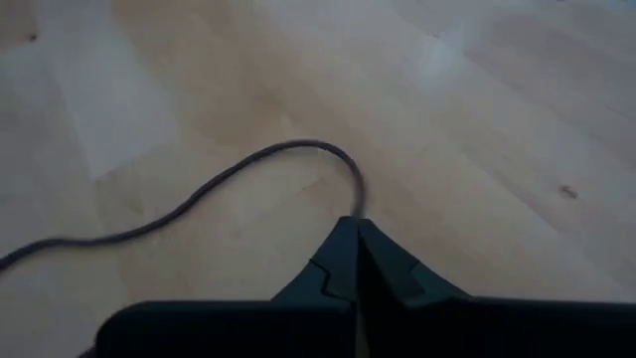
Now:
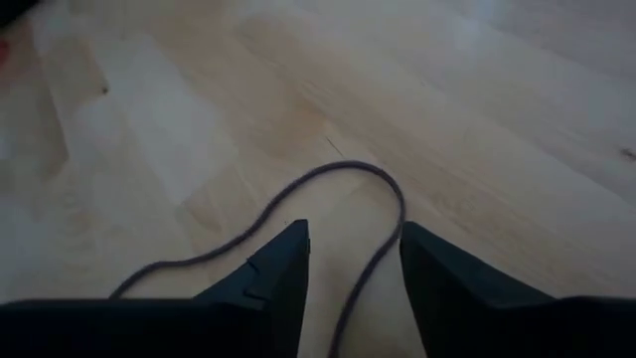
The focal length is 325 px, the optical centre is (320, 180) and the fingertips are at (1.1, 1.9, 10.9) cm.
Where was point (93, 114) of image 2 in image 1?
[14, 62]
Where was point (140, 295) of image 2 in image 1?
[23, 275]
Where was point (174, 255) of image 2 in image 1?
[78, 232]
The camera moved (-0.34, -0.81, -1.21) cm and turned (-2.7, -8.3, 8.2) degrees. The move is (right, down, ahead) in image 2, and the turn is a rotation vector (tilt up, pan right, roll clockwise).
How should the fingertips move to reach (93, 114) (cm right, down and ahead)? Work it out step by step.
Same point in image 1: (14, 62)
Lens distortion: small
With the camera's turn undone = (14, 62) rotated by (2.7, 8.3, -8.2) degrees = (77, 97)
Shift in y = 97 - 114 = -17 px
Pixels from centre = 97 - 180 = -83 px
Depth = (focal length * move down - pixels from centre * move ahead) / shift = (325 * (-0.81) - (-83) * (-1.21)) / (-17) = (-263.25 - 100.43) / (-17) = -363.68 / (-17) = 21.4 cm
Right of the camera: about -15.2 cm
Down from the camera: about -4.4 cm
Offset = (right, down, depth) - fingertips = (-15.2, -4.4, 21.4) - (1.1, 1.9, 10.9) = (-16.3, -6.3, 10.5) cm
Between the fingers? no
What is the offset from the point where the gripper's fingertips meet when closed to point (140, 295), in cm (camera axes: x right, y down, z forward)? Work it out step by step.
Same point in image 1: (23, 275)
Lens distortion: small
With the camera's turn undone = (23, 275) rotated by (2.7, 8.3, -8.2) degrees = (116, 283)
Shift in x = 116 - 140 = -24 px
Pixels from centre = 116 - 320 = -204 px
Depth = (focal length * move right - pixels from centre * move ahead) / shift = (325 * (-0.34) - (-204) * (-1.21)) / (-24) = (-110.5 - 246.84) / (-24) = -357.34 / (-24) = 14.9 cm
Right of the camera: about -8.4 cm
Down from the camera: about 5.3 cm
Offset = (right, down, depth) - fingertips = (-8.4, 5.3, 14.9) - (1.1, 1.9, 10.9) = (-9.5, 3.4, 4.0) cm
Between the fingers? no
